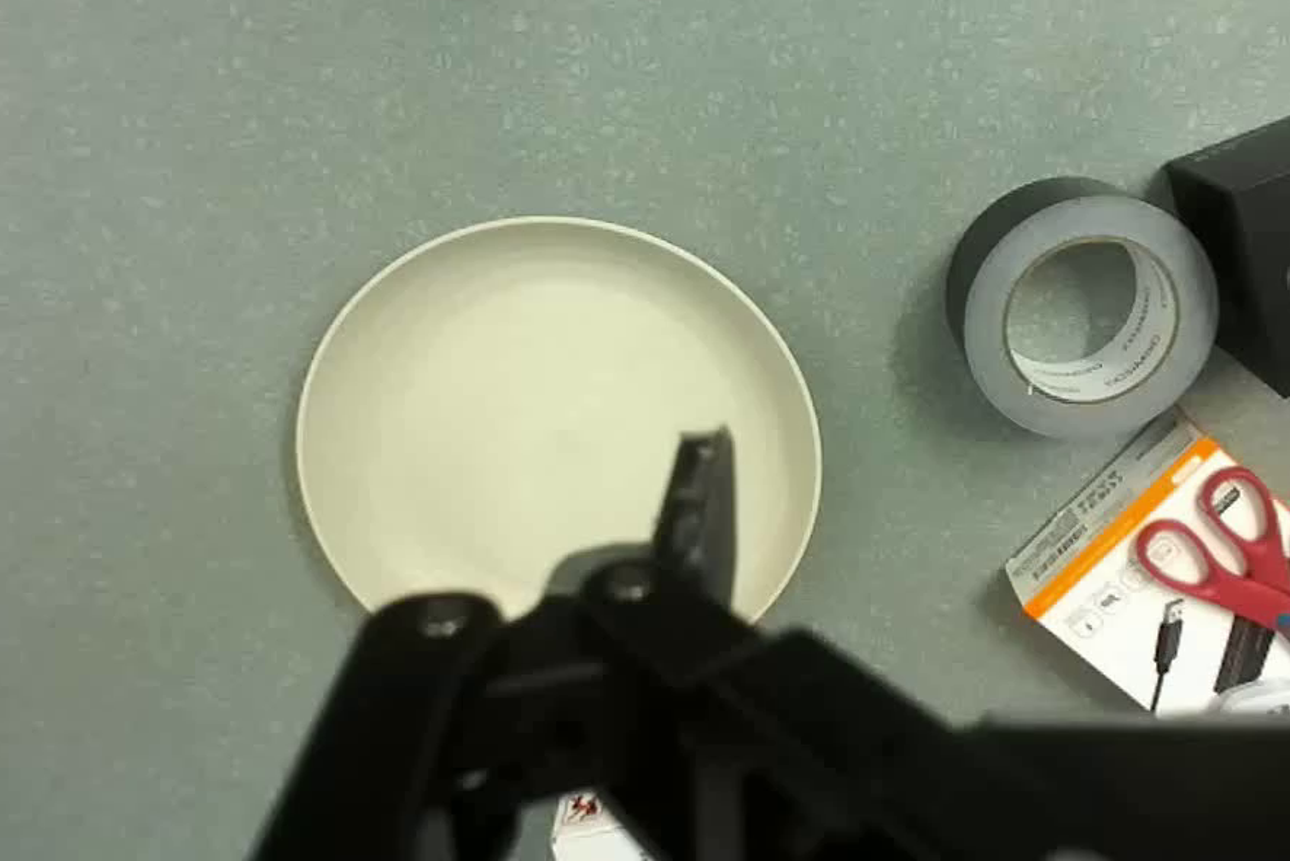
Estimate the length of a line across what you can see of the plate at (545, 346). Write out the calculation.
True size ≈ 24.9 cm
Edges: (299, 415), (816, 419)
Size in the image = sqrt((816 - 299)^2 + (419 - 415)^2) = 517 px
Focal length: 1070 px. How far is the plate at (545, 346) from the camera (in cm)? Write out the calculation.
Distance from the camera = focal length * true size / size in the image = 1070 * 24.9 / 517 = 51.5 cm
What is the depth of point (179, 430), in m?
0.54
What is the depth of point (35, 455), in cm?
54.3
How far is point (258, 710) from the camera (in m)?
0.60
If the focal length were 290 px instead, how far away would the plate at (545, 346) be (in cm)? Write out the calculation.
Distance from the camera = focal length * true size / size in the image = 290 * 24.9 / 517 = 14.0 cm
